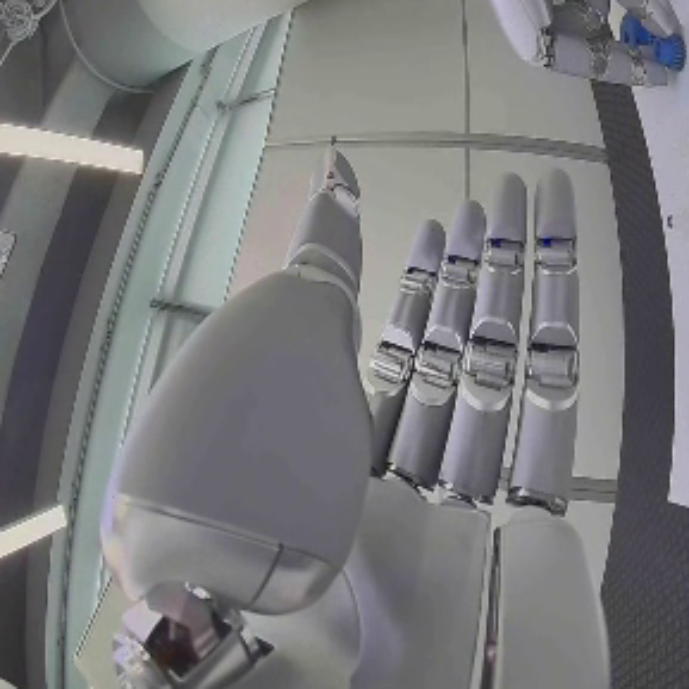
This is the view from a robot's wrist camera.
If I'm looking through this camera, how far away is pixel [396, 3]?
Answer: 117.3 cm
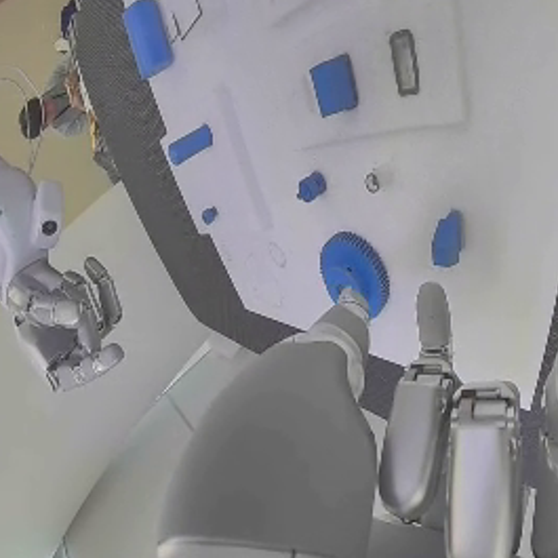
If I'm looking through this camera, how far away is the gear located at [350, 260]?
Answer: 18.8 cm
